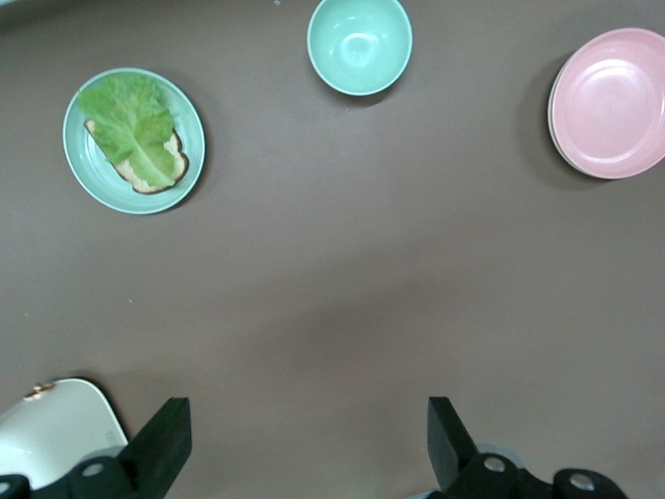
How far is the surface at (298, 183) from me, looking through this camera?
=> Approximately 0.599 m.
How distant is the surface at (298, 183) from the surface at (513, 203)?
=> Roughly 0.324 m.
Distance between the surface at (481, 240) and the surface at (64, 58) please
=> Close to 0.661 m.
From where this photo was taken, how far away is the surface at (151, 211)?
=> That's 0.587 m.
Who's farther from the camera here, the surface at (478, 456) or the surface at (513, 203)?
=> The surface at (513, 203) is deeper.
I want to know how far the surface at (64, 58) is from the camera.
=> Roughly 0.567 m from the viewpoint.
depth from camera for the surface at (481, 240)
=> Maybe 0.614 m.
